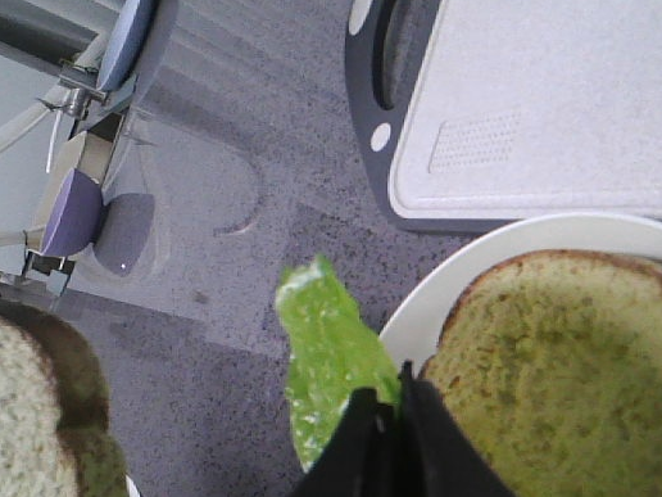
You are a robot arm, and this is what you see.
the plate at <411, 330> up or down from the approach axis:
Down.
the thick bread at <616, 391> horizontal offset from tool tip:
Right: 5 centimeters.
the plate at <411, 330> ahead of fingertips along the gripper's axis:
12 centimeters.
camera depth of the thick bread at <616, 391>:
15 centimeters.
